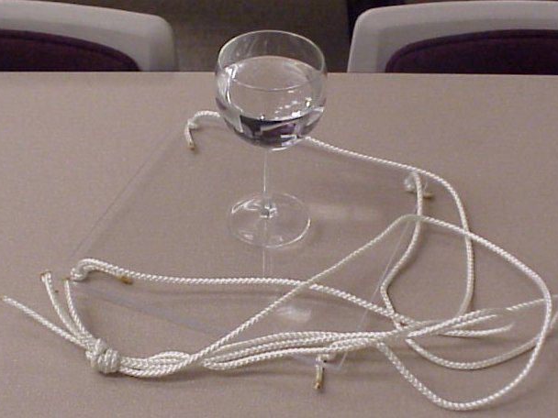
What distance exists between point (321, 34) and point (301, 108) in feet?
5.42

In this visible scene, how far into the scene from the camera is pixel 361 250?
2.30 ft

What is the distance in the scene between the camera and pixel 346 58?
2.18 meters

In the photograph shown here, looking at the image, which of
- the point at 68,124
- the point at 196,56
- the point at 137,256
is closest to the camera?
the point at 137,256

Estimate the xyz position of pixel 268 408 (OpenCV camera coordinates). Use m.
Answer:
(-0.01, 0.15, 0.58)

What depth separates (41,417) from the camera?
22.5 inches

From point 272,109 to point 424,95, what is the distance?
275 mm

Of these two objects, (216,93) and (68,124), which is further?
(68,124)

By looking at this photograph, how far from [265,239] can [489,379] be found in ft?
0.77

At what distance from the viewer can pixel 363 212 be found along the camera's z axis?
0.75 meters

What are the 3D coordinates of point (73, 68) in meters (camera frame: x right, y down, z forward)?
(-0.27, -0.18, 1.00)

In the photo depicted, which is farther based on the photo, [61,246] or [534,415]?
[61,246]

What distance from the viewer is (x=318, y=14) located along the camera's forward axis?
2.35 metres

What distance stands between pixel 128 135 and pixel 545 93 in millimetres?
477

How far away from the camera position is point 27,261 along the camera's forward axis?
0.69 m

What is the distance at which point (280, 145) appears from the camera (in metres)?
0.69

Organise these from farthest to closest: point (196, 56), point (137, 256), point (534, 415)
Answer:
point (196, 56)
point (137, 256)
point (534, 415)

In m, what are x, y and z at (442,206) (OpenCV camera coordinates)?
(0.16, 0.00, 0.75)

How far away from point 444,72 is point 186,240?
0.50 meters

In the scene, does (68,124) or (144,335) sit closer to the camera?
(144,335)

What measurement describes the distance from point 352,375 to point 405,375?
0.04 metres

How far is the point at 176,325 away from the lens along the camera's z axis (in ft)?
2.09

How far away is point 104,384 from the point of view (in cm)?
60
